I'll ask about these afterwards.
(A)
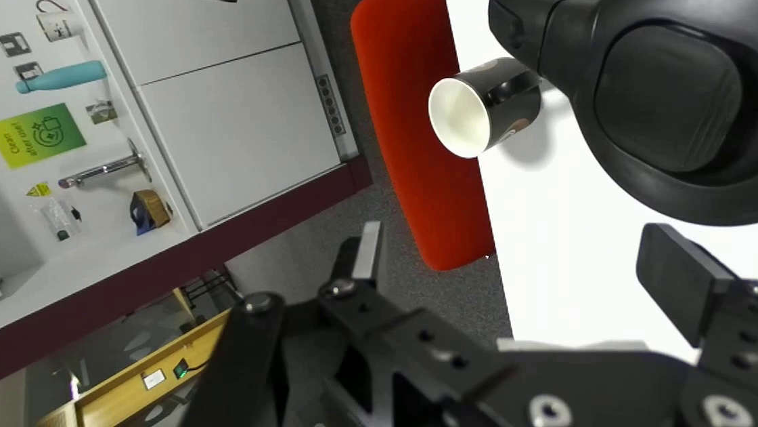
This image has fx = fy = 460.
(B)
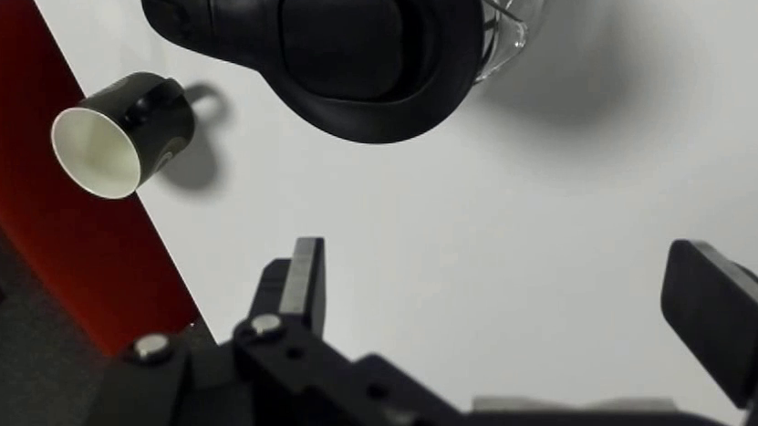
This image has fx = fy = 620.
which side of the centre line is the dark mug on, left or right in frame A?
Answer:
Right.
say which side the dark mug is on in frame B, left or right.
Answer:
Left.
